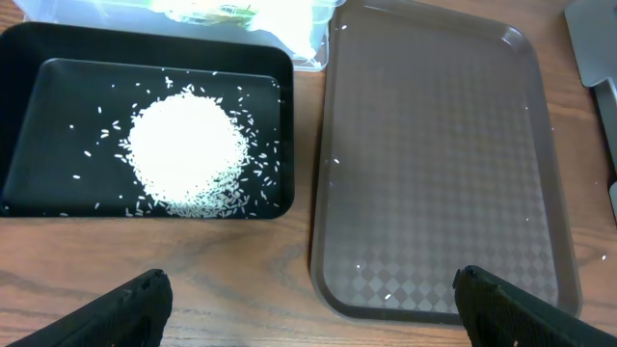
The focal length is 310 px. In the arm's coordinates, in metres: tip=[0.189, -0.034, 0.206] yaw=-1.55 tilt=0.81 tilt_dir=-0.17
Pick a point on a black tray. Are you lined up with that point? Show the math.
Black tray: at (73, 67)
Where the gripper would land if lowered vertically: (263, 284)
Error right in the image ≈ -0.212 m
Error up in the image ≈ 0.212 m
Image right, in the arm's axes = (cos(yaw), sin(yaw)) = (cos(-1.55), sin(-1.55)) = (0.021, -1.000)
Image up, in the arm's axes = (-sin(yaw), cos(yaw)) = (1.000, 0.021)
Move = error right × image right + error up × image up = -0.212 × (0.021, -1.000) + 0.212 × (1.000, 0.021) = (0.208, 0.216) m
Goal = tip + move = (0.189, -0.034) + (0.208, 0.216) = (0.397, 0.182) m
Length of the move = √(0.208² + 0.216²) = 0.300 m
Lined up (within 0.02 m)? 0.300 ≥ 0.02, so no
